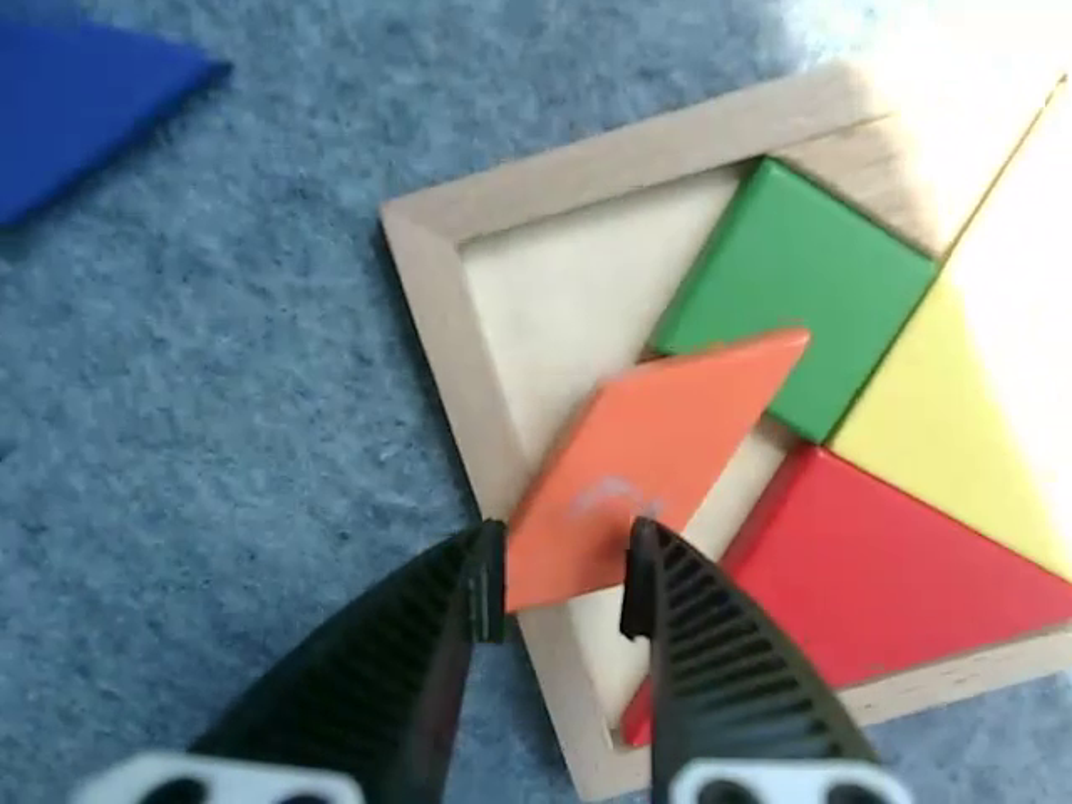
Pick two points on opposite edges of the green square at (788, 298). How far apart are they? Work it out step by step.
Real size ≈ 3.6 cm
Edge pixels: (704, 247), (883, 356)
Size in pixels = √((883 - 704)² + (356 - 247)²) = 210 px
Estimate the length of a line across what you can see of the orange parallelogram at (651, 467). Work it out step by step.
Real size ≈ 2.7 cm
Edge pixels: (574, 416), (703, 501)
Size in pixels = √((703 - 574)² + (501 - 416)²) = 154 px
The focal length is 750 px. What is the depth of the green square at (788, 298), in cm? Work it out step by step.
Distance = focal length · real size / size in pixels = 750 · 3.6 / 210 = 12.9 cm
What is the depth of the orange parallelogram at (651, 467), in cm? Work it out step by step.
Distance = focal length · real size / size in pixels = 750 · 2.7 / 154 = 13.1 cm
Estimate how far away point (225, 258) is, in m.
0.130
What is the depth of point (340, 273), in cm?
13.2
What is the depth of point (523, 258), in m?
0.130
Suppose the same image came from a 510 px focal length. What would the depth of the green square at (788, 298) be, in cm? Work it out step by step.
Distance = focal length · real size / size in pixels = 510 · 3.6 / 210 = 8.7 cm
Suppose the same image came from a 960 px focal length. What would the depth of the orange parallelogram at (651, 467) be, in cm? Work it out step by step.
Distance = focal length · real size / size in pixels = 960 · 2.7 / 154 = 16.8 cm
